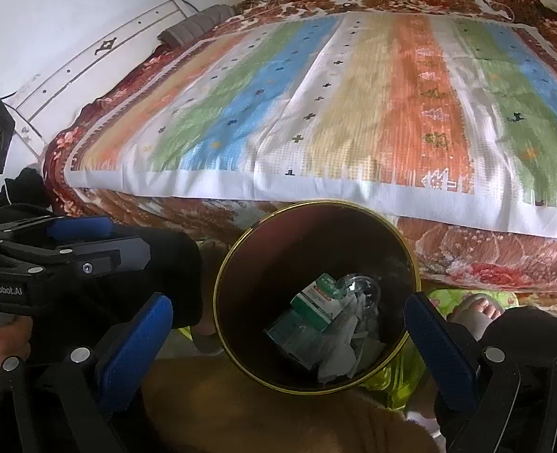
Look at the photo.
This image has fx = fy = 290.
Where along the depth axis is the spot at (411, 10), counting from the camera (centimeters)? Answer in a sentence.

Seen from the camera, the spot at (411, 10) lies at a depth of 75 centimeters.

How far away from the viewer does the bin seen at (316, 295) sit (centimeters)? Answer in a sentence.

Relative to the camera, the bin seen at (316, 295) sits at a depth of 46 centimeters.

